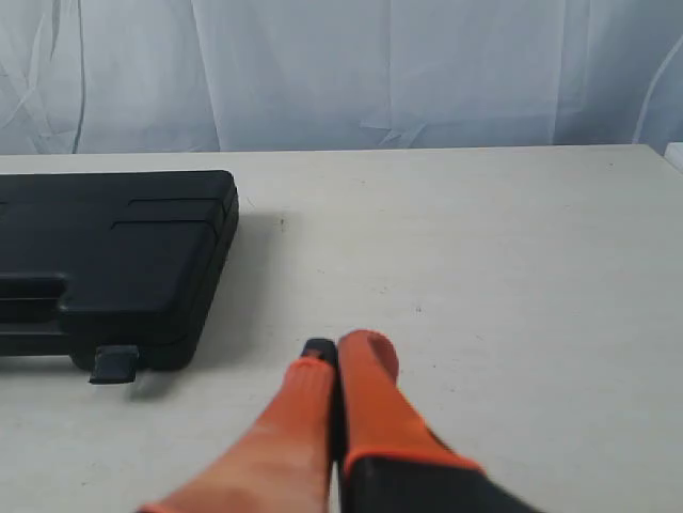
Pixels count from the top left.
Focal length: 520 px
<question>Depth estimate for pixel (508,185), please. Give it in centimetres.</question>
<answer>57 cm</answer>
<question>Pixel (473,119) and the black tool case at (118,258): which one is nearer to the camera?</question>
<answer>the black tool case at (118,258)</answer>
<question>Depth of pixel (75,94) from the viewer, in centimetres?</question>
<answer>72 cm</answer>
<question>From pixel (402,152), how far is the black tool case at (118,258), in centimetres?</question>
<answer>38 cm</answer>
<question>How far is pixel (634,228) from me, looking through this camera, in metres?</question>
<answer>0.49 m</answer>
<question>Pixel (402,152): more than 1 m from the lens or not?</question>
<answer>no</answer>
